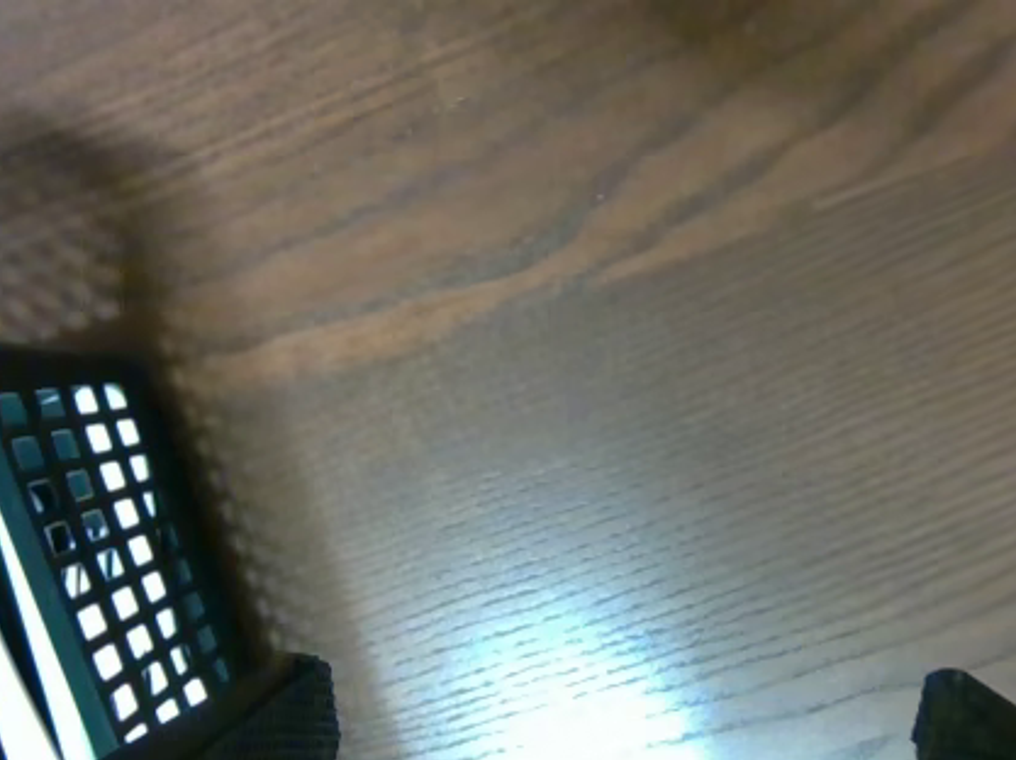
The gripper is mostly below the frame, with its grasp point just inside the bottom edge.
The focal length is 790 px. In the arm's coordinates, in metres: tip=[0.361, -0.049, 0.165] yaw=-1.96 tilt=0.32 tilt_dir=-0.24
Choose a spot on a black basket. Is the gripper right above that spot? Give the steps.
Black basket: at (45, 422)
Spot straight below the gripper: (647, 482)
Offset right in the image ≈ -0.165 m
Offset up in the image ≈ 0.024 m
Image right, in the arm's axes = (cos(yaw), sin(yaw)) = (cos(-1.96), sin(-1.96)) = (-0.379, -0.925)
Image up, in the arm's axes = (-sin(yaw), cos(yaw)) = (0.925, -0.379)
Move = offset right × image right + offset up × image up = -0.165 × (-0.379, -0.925) + 0.024 × (0.925, -0.379) = (0.085, 0.144) m
New position = tip + move = (0.361, -0.049) + (0.085, 0.144) = (0.446, 0.095) m
Length of the move = √(0.085² + 0.144²) = 0.167 m
Lined up (within 0.02 m)? 0.167 ≥ 0.02, so no
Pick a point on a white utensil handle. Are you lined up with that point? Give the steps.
White utensil handle: at (23, 731)
Spot straight below the gripper: (647, 482)
Offset right in the image ≈ -0.224 m
Offset up in the image ≈ -0.094 m
Image right, in the arm's axes = (cos(yaw), sin(yaw)) = (cos(-1.96), sin(-1.96)) = (-0.379, -0.925)
Image up, in the arm's axes = (-sin(yaw), cos(yaw)) = (0.925, -0.379)
Move = offset right × image right + offset up × image up = -0.224 × (-0.379, -0.925) + (-0.094) × (0.925, -0.379) = (-0.002, 0.243) m
New position = tip + move = (0.361, -0.049) + (-0.002, 0.243) = (0.359, 0.194) m
Length of the move = √((-0.002)² + 0.243²) = 0.243 m
Lined up (within 0.02 m)? 0.243 ≥ 0.02, so no
